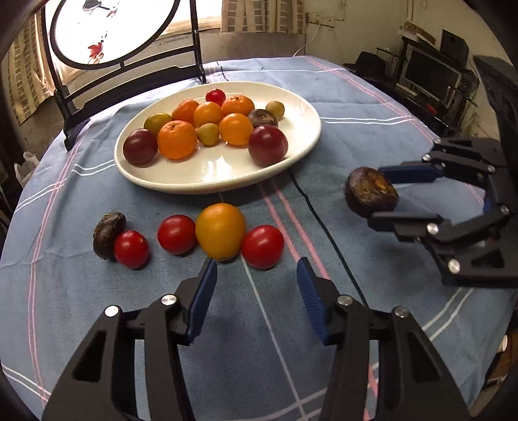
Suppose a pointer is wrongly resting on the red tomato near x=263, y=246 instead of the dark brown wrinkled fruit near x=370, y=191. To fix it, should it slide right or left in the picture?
Right

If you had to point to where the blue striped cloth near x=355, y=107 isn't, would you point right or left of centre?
Left

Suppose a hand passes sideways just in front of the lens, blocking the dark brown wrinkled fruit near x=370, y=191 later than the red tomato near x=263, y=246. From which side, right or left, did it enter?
Left

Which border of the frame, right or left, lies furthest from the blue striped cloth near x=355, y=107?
Left

